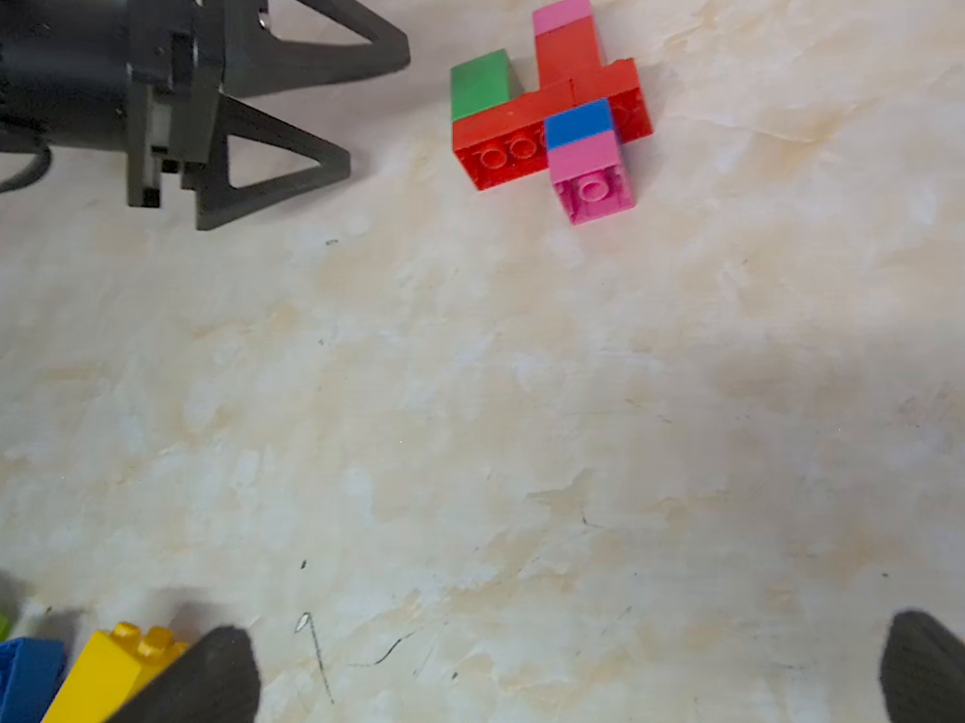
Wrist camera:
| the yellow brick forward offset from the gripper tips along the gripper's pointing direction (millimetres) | 97 |
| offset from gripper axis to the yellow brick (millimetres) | left: 169, down: 139 |
